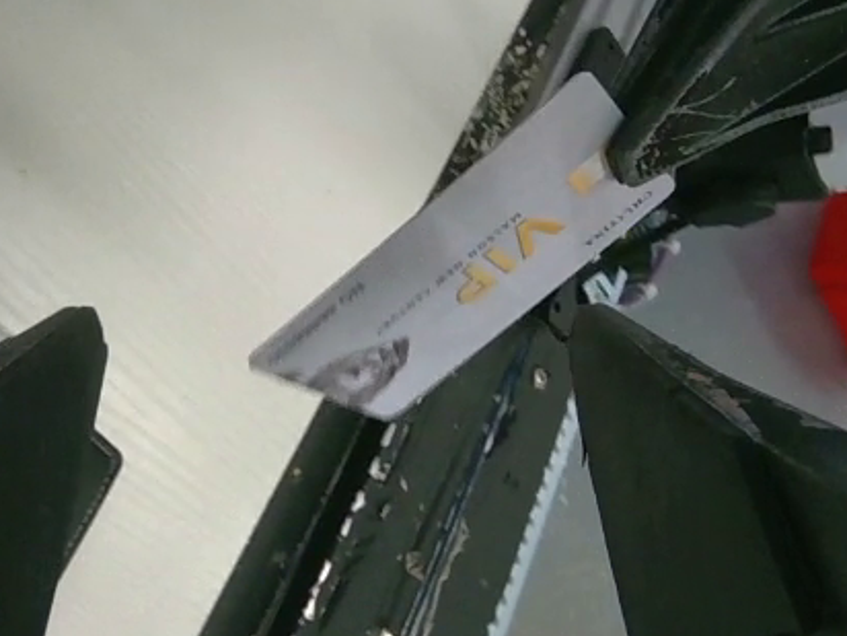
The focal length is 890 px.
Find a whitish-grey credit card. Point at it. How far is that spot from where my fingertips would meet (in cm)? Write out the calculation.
Where the fingertips would meet: pixel (333, 311), depth: about 14.9 cm
Whitish-grey credit card: pixel (527, 217), depth: about 17.4 cm
Ahead = object depth - fingertip depth = 17.4 - 14.9 = 2.5 cm
Right of the fingertips: about 3.8 cm
Down from the fingertips: about -1.5 cm
Straight-line distance = sqrt(ahead^2 + right^2 + down^2) = sqrt(2.5^2 + 3.8^2 + (-1.5)^2) = 4.8 cm
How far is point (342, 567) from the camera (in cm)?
38.5
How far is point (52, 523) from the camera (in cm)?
11.9
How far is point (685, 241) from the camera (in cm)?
62.3
